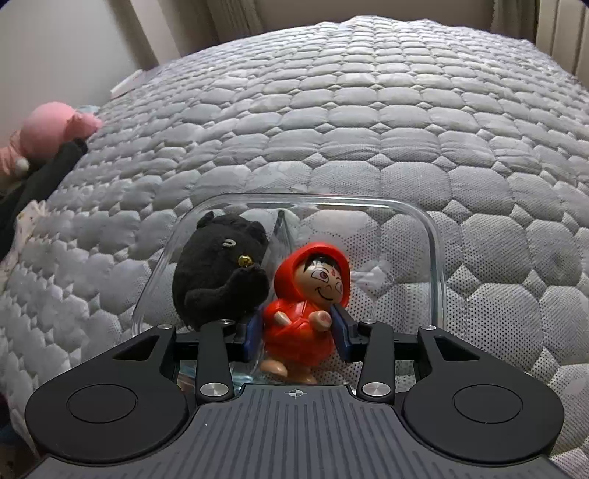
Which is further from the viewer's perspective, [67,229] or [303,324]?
[67,229]

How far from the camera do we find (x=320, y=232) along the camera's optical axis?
0.766 feet

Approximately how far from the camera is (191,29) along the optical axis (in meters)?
1.338

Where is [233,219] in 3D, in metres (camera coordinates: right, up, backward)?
(-0.042, 0.016, -0.182)

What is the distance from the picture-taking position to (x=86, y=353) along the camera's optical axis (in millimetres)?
206

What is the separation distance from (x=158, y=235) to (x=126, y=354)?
0.796ft

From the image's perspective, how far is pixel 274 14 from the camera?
1.405 metres

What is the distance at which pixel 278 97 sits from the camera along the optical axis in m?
0.422

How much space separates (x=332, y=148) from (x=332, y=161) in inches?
0.92

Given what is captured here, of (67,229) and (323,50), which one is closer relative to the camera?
(67,229)

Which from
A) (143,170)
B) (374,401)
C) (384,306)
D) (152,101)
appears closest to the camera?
(374,401)

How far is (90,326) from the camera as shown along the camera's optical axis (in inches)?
8.85

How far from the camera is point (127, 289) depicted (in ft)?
0.799

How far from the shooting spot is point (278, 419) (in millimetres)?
48

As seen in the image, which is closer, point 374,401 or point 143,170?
point 374,401

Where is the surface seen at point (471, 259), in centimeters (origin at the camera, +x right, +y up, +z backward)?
(13.8, -1.2, -18.4)

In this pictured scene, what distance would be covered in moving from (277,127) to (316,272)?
0.941ft

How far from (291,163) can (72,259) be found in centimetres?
33.3

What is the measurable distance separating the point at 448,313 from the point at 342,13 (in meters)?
1.935

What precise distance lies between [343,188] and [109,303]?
269 mm

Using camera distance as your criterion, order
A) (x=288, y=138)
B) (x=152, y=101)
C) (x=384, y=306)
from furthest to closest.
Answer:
(x=152, y=101)
(x=288, y=138)
(x=384, y=306)

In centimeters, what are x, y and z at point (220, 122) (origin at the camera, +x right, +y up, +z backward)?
(-12.2, 19.9, -41.1)

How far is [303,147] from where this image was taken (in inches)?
12.26
